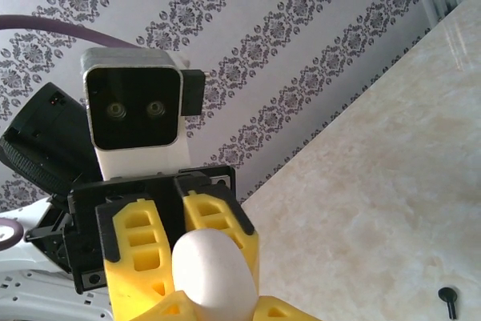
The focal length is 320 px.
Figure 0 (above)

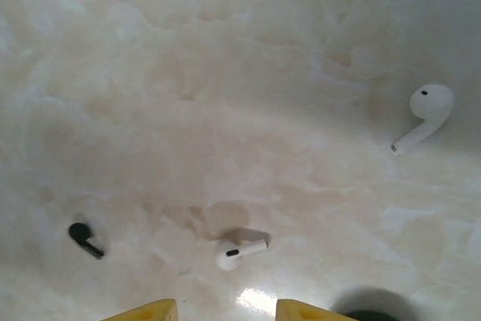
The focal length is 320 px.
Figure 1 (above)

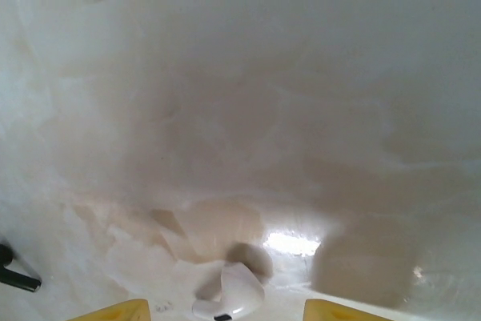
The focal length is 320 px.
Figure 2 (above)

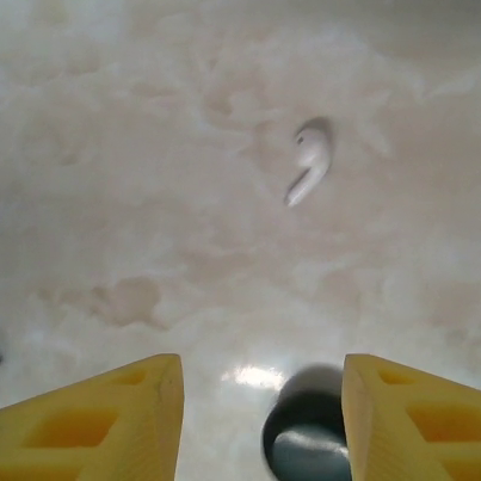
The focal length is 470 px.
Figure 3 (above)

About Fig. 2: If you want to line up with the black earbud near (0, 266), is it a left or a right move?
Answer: Should be left.
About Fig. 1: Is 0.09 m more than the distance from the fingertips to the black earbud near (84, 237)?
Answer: no
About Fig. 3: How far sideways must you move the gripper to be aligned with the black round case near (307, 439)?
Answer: For the black round case near (307, 439): 0.020 m to the right.
